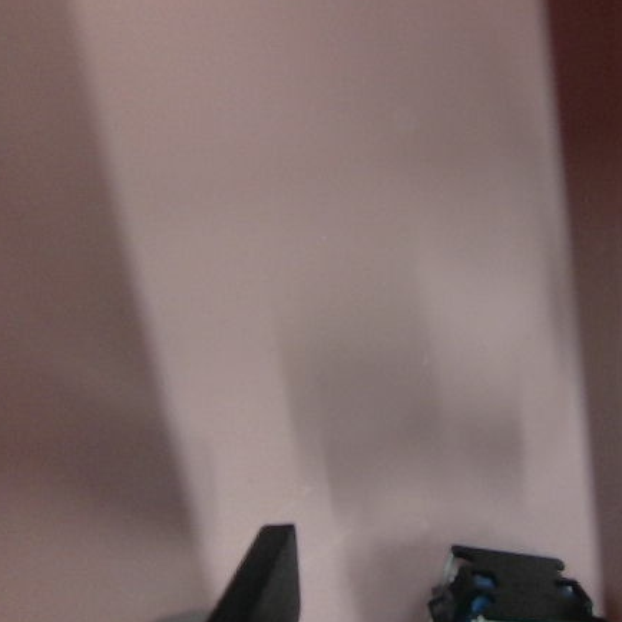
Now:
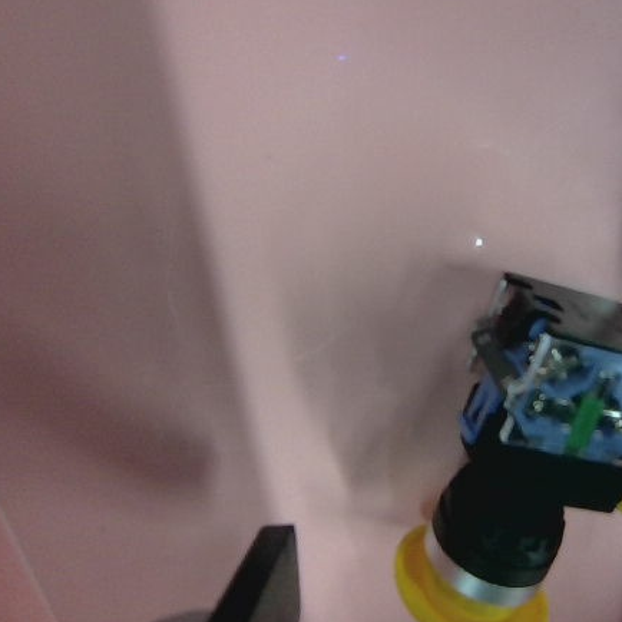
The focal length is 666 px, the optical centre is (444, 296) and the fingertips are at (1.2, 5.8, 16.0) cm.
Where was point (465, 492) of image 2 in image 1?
out of view
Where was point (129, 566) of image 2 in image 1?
out of view
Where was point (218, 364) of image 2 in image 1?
out of view
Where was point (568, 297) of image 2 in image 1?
[505, 565]
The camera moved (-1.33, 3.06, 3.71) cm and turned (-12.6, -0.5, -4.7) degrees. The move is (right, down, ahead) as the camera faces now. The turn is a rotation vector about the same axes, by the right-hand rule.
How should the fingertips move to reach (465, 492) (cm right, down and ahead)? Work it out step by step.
Same point in image 1: out of view, so can't triangulate
Depth ~ 14.3 cm
Right of the camera = (x - centre x) * depth / focal length = (465 - 444) * 14.3 / 666 = 0.5 cm
Down from the camera = (y - centre y) * depth / focal length = (492 - 296) * 14.3 / 666 = 4.2 cm
From the fingertips = (right, down, depth) - fingertips = (0.5, 4.2, 14.3) - (1.2, 5.8, 16.0) = (-0.7, -1.6, -1.7) cm
Would the fingertips close on that exact spot? maybe
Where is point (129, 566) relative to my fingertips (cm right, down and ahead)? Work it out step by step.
Same point in image 1: out of view, so can't triangulate
Depth ~ 16.3 cm
Right of the camera = (x - centre x) * depth / focal length = (129 - 444) * 16.3 / 666 = -7.7 cm
Down from the camera = (y - centre y) * depth / focal length = (566 - 296) * 16.3 / 666 = 6.6 cm
From the fingertips = (right, down, depth) - fingertips = (-7.7, 6.6, 16.3) - (1.2, 5.8, 16.0) = (-8.9, 0.8, 0.3) cm
Would the fingertips close on that exact spot? no
